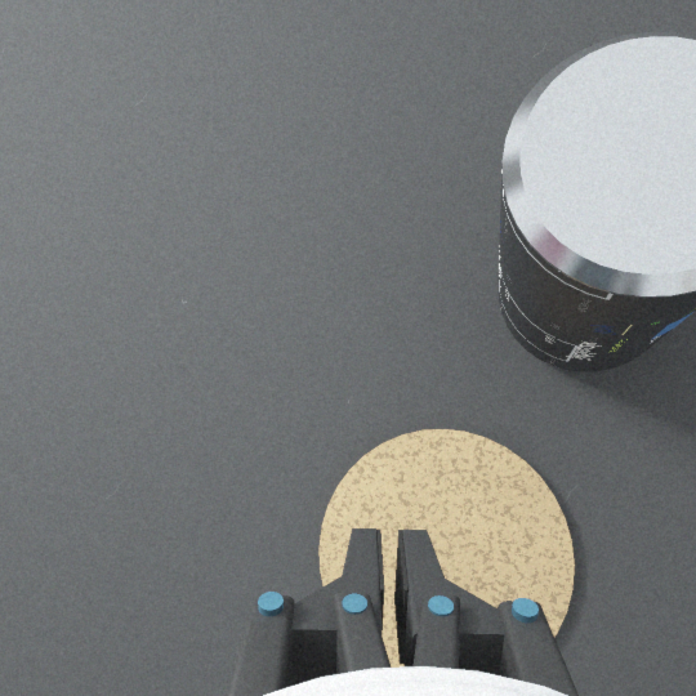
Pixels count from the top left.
(1) Please report the up or down distance, in the wrist camera image, between the gripper's pointing line and the can at 639,192. (Unit: centimetres) Just the number. Count up as positive.
Solution: +7.6
(2) Tell me which way, left or right, the TCP should go for the coaster at 464,517.
Solution: right
(3) Is the gap between the fingertips and the surface at 56,433 smaller than 17 centimeters?
Solution: No
(4) How far is the coaster at 464,517 beyond where the jaws currently end, along the gripper axis (centimetres)? Just the number.
Solution: 9.7
